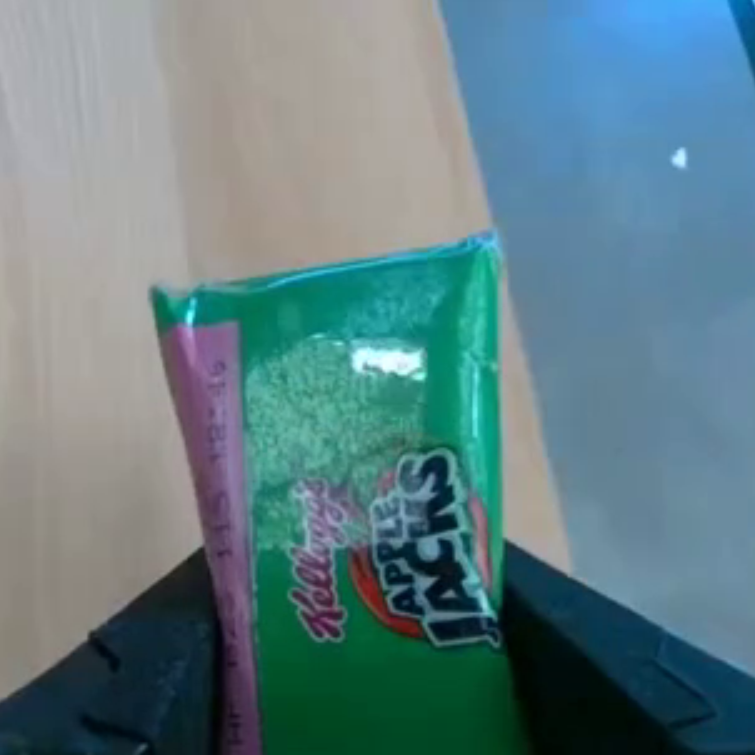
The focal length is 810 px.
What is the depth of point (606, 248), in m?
1.491
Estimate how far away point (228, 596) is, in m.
0.084
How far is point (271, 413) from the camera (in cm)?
8.6
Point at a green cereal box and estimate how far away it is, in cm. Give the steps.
Pixel: (356, 606)
Edges: (217, 581), (500, 557)
Apparent span = sqrt((500 - 217)^2 + (581 - 557)^2) = 284 px
Actual span ≈ 2.9 cm
Distance = focal length * actual span / apparent span = 810 * 2.9 / 284 = 8.3 cm
